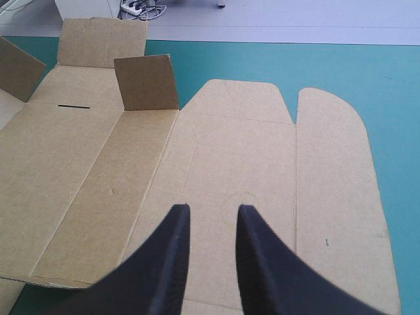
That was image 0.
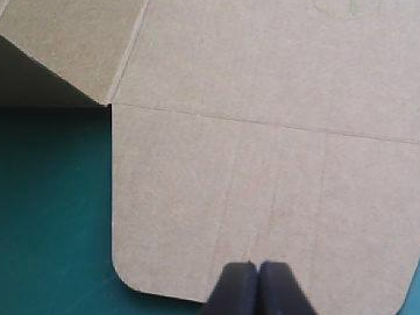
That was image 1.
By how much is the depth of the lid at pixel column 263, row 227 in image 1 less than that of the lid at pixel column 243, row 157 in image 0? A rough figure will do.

19 cm

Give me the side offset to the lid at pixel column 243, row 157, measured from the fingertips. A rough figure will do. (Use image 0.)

5 cm right

